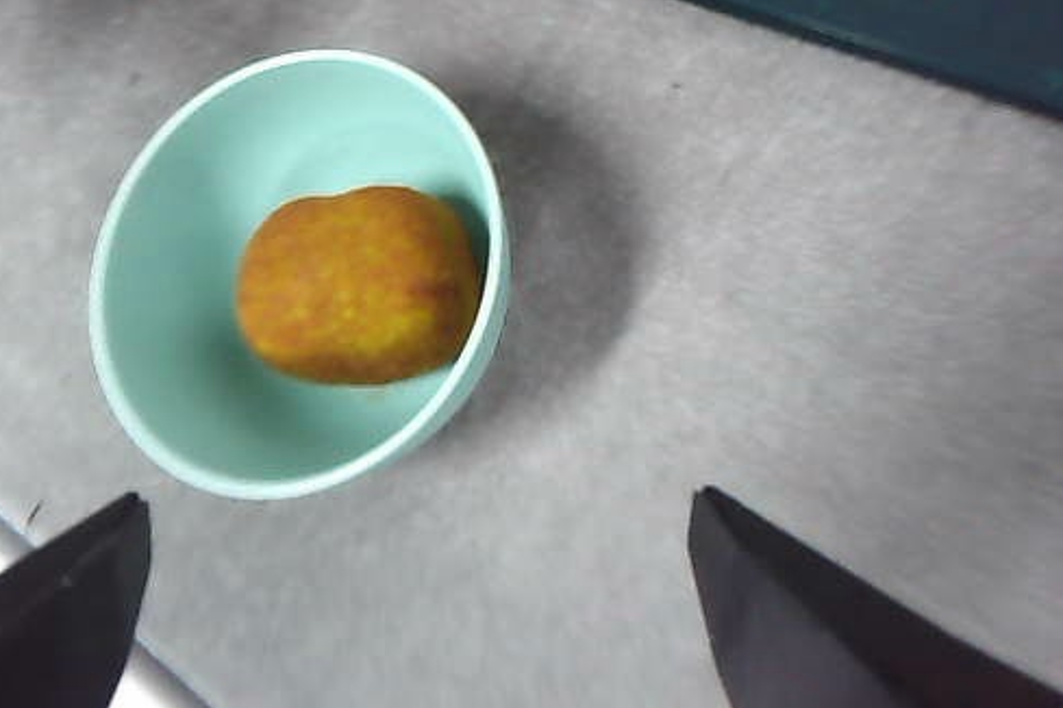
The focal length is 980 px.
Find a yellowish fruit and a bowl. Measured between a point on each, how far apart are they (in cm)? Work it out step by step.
Yellowish fruit: pixel (355, 289), depth ≈ 25.6 cm
Bowl: pixel (174, 400), depth ≈ 28.1 cm
Difference across the image ≈ 6.2 cm
Depth difference = 28.1 − 25.6 = 2.5 cm
Distance = √(difference across the image² + depth difference²) = √(6.2² + 2.5²) = 6.7 cm
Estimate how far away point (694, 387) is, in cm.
26.3
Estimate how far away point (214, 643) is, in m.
0.296
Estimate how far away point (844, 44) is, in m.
0.268
